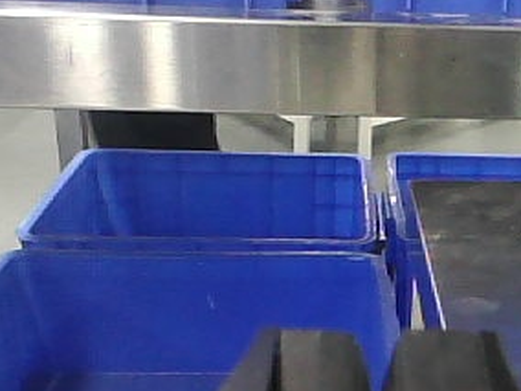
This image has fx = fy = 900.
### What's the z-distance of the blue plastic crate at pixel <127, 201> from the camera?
roughly 1.246 m

